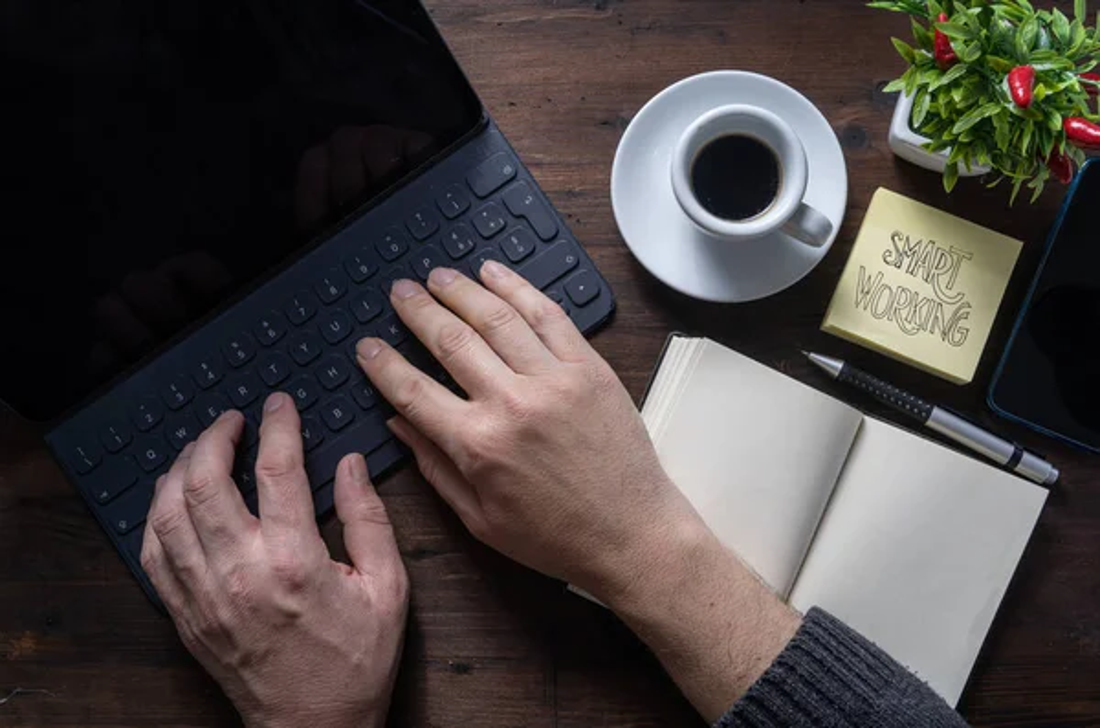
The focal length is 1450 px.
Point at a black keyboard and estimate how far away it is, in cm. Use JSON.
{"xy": [323, 336], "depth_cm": 70.5}
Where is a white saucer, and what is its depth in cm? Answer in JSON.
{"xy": [677, 230], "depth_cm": 71.3}
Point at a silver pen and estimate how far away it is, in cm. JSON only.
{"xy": [943, 422], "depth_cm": 71.3}
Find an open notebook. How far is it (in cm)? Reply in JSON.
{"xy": [844, 507], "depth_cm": 71.0}
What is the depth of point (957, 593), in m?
0.702
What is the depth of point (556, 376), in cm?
67.7
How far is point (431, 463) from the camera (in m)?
0.698
